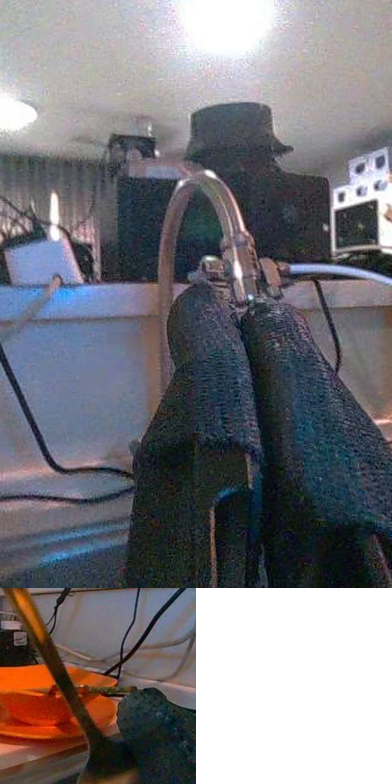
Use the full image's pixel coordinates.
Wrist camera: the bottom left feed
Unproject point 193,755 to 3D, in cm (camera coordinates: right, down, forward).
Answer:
(2.1, 1.5, 7.3)

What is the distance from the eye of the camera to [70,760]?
323 mm

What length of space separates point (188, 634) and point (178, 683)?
0.100 meters

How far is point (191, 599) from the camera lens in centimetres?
46.2

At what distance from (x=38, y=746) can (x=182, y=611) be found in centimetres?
29.2

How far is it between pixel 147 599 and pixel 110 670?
13.1 centimetres

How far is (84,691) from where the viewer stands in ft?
1.132

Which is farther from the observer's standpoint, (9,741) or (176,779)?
(9,741)

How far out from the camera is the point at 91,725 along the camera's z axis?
0.106m

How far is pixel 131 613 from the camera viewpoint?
542 millimetres

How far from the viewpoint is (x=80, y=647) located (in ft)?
2.134

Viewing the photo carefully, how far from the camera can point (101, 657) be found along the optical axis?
60.7 cm

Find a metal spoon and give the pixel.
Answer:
(47, 663)

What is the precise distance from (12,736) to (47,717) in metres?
0.049

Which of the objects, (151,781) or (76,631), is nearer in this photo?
(151,781)

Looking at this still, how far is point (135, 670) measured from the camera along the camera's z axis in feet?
1.826

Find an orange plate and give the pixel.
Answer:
(47,698)

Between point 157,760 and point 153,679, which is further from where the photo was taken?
point 153,679

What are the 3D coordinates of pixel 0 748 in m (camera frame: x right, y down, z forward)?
(-0.107, 0.069, 0.324)
